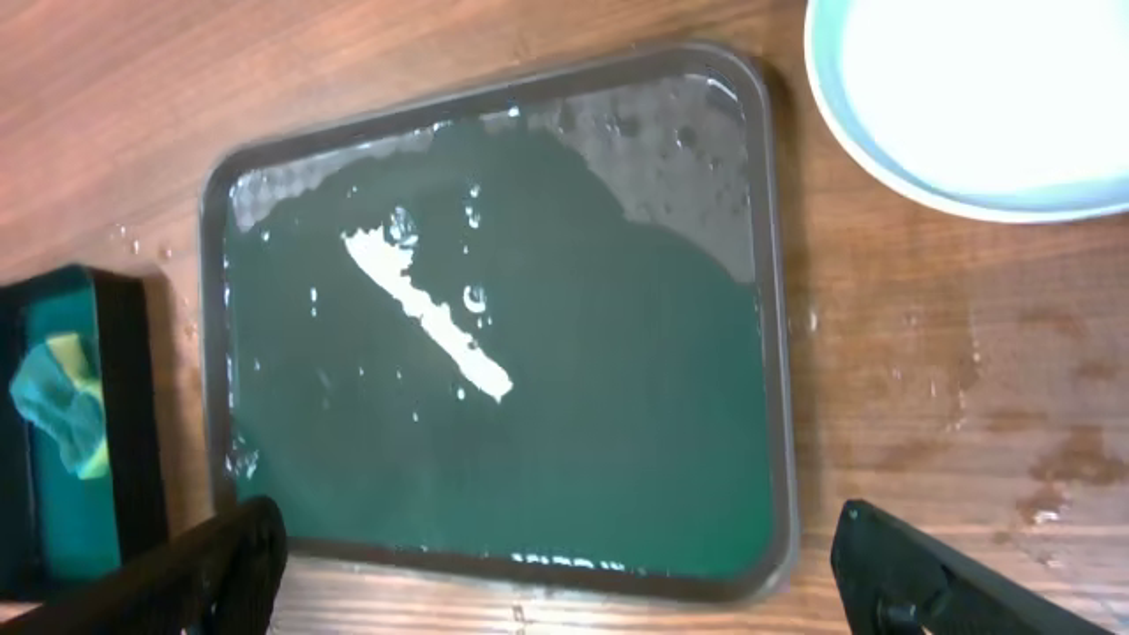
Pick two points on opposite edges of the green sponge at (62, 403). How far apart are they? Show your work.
Real size: about 12.2 cm
Endpoints: (35, 346), (97, 477)
Apparent size = sqrt((97 - 35)^2 + (477 - 346)^2) = 145 px
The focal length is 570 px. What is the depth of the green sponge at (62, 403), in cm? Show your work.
Distance from the camera = focal length * real size / apparent size = 570 * 12.2 / 145 = 48.0 cm
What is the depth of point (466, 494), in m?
0.358
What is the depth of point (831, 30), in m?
0.276
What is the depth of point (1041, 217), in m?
0.234
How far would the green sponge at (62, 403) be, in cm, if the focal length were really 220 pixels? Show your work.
Distance from the camera = focal length * real size / apparent size = 220 * 12.2 / 145 = 18.5 cm
